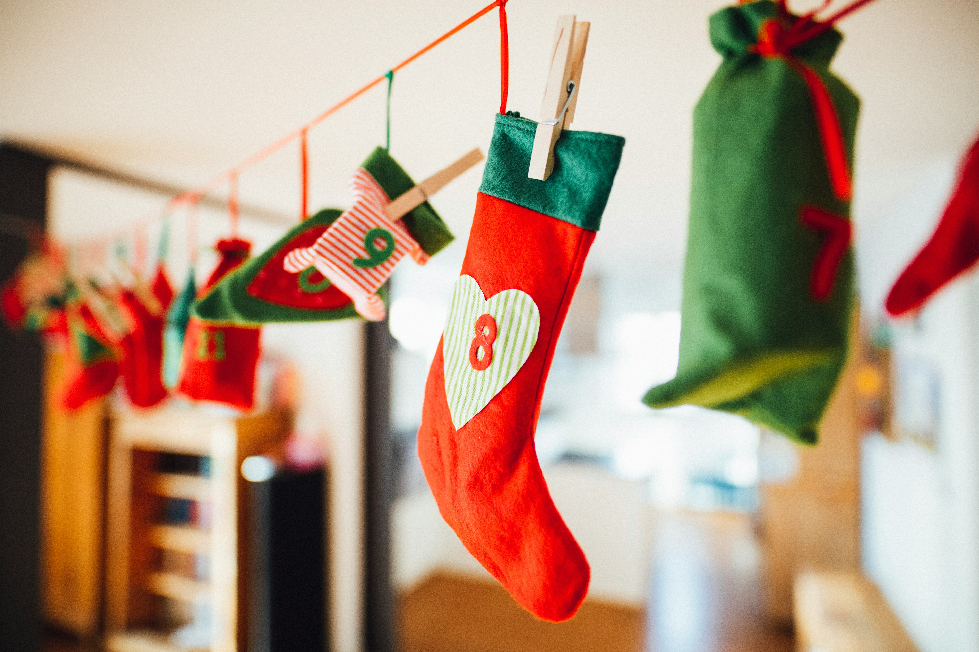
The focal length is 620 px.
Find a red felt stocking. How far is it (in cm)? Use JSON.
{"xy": [512, 362], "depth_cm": 24.9}
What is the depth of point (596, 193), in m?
0.232
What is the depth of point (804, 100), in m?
0.202
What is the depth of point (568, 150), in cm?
24.0
